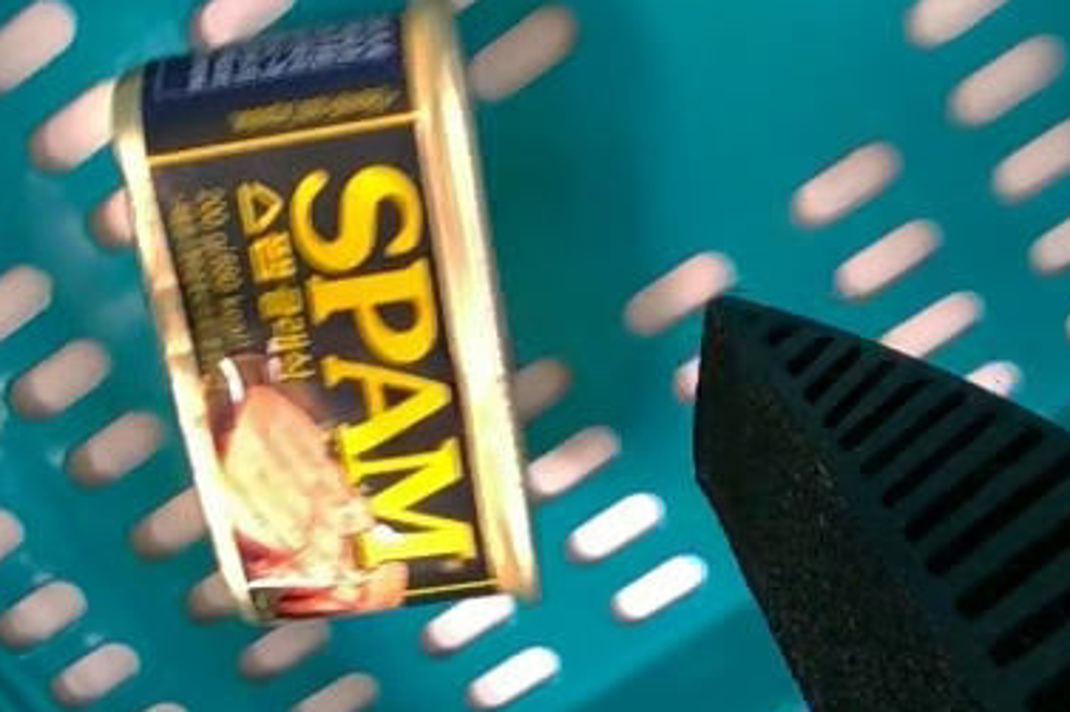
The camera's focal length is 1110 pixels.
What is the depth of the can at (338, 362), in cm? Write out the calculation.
True size ≈ 9.1 cm
Edges: (274, 32), (386, 608)
Apparent size = √((386 − 274)² + (608 − 32)²) = 587 px
Depth = focal length × true size ÷ apparent size = 1110 × 9.1 ÷ 587 = 17.2 cm
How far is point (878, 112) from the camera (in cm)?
21.0
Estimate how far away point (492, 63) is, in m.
0.206
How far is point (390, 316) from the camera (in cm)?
16.1
